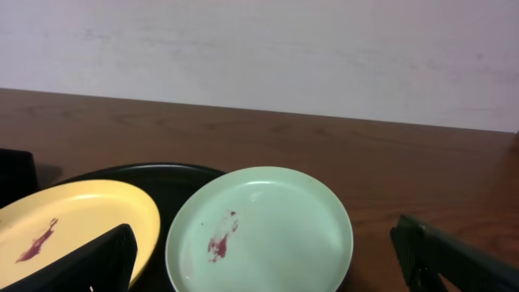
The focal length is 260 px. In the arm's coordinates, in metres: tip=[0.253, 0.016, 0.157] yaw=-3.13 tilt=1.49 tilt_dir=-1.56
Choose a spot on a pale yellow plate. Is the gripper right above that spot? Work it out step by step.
Pale yellow plate: pixel (60, 217)
Spot straight below the gripper: below the picture
Error right in the picture ≈ -0.213 m
Error up in the picture ≈ 0.147 m
Picture right, in the arm's axes = (cos(yaw), sin(yaw)) = (cos(-3.13), sin(-3.13)) = (-1.000, -0.012)
Picture up, in the arm's axes = (-sin(yaw), cos(yaw)) = (0.012, -1.000)
Move = error right × picture right + error up × picture up = -0.213 × (-1.000, -0.012) + 0.147 × (0.012, -1.000) = (0.215, -0.144) m
Target = tip + move = (0.253, 0.016) + (0.215, -0.144) = (0.468, -0.128) m
Distance to move = √(0.215² + (-0.144)²) = 0.259 m
Lined up (within 0.02 m)? 0.259 ≥ 0.02, so no
